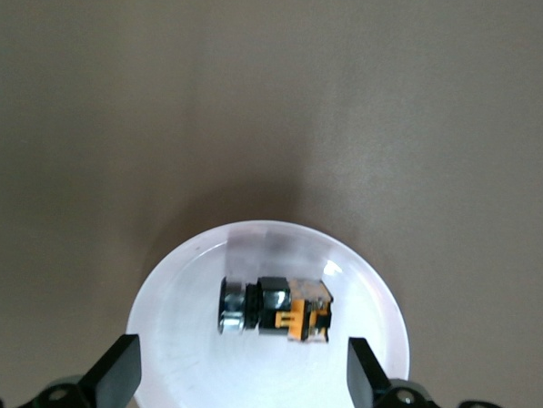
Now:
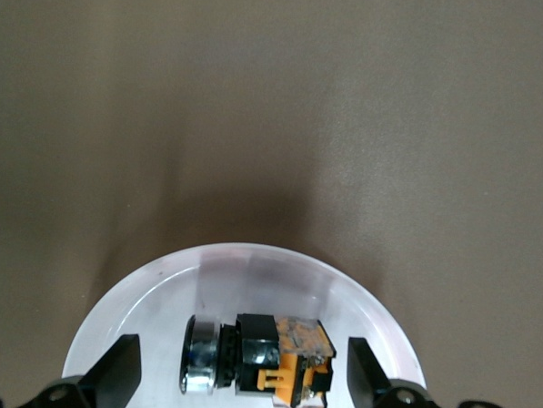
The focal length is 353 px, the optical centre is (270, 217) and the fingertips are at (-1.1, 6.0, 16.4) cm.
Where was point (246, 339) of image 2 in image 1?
[265, 291]
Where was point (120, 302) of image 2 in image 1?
[167, 273]
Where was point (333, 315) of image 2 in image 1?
[332, 275]
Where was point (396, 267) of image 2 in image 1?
[380, 236]
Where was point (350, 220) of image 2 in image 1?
[342, 201]
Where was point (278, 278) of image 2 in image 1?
[289, 247]
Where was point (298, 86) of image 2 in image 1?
[297, 100]
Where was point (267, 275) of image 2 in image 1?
[280, 245]
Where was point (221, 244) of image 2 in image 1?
[243, 222]
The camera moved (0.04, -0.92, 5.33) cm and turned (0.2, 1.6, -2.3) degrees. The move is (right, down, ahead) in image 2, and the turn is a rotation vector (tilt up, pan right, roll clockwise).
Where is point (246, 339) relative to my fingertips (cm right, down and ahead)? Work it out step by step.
In image 1: (265, 291)
Lens distortion: small
Corrected for the turn = (265, 291) rotated by (-0.2, -1.6, 2.3) degrees = (252, 292)
Shift in y = 292 - 339 = -47 px
Pixels from centre = 292 - 217 = 75 px
Depth = (focal length × move down - pixels from centre × move ahead) / shift = (353 × (-0.92) - 75 × 5.33) / (-47) = (-324.76 - 399.75) / (-47) = -724.51 / (-47) = 15.4 cm
Right of the camera = (x - centre x) × depth / focal length = (246 - 270) × 15.4 / 353 = -1.0 cm
Down from the camera = (y - centre y) × depth / focal length = (339 - 217) × 15.4 / 353 = 5.3 cm
From the fingertips = (right, down, depth) - fingertips = (-1.0, 5.3, 15.4) - (-1.1, 6.0, 16.4) = (0.1, -0.7, -1.0) cm
Is that point where the fingertips would close? yes
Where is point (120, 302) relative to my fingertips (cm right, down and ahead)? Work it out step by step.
In image 1: (167, 273)
Lens distortion: small
Corrected for the turn = (167, 273) rotated by (-0.2, -1.6, 2.3) degrees = (154, 270)
Shift in x = 154 - 120 = 34 px
Pixels from centre = 154 - 270 = -116 px
Depth = (focal length × move right - pixels from centre × move ahead) / shift = (353 × 0.04 - (-116) × 5.33) / 34 = (14.12 - (-618.28)) / 34 = 632.4 / 34 = 18.6 cm
Right of the camera = (x - centre x) × depth / focal length = (120 - 270) × 18.6 / 353 = -7.9 cm
Down from the camera = (y - centre y) × depth / focal length = (302 - 217) × 18.6 / 353 = 4.5 cm
From the fingertips = (right, down, depth) - fingertips = (-7.9, 4.5, 18.6) - (-1.1, 6.0, 16.4) = (-6.8, -1.5, 2.2) cm
Is that point where the fingertips would close? no
